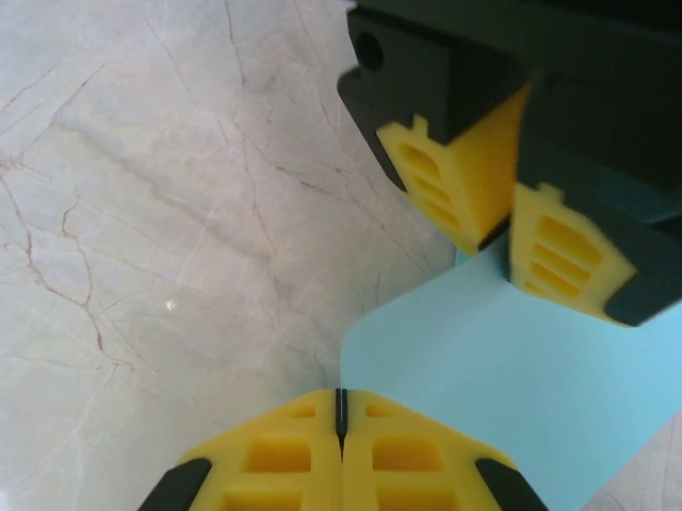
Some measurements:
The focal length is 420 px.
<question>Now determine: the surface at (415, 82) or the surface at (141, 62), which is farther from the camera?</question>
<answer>The surface at (141, 62) is further away.</answer>
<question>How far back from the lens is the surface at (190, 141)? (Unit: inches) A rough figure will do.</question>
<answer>5 in, roughly.</answer>
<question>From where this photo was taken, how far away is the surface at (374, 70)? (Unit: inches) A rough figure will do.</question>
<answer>About 3 in from the camera.</answer>
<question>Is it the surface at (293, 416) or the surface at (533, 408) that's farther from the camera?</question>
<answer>Probably the surface at (533, 408).</answer>
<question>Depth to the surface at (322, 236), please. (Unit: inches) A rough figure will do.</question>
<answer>It's about 5 in away.</answer>
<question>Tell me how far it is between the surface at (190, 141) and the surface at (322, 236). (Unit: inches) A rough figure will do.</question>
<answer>About 2 in.</answer>
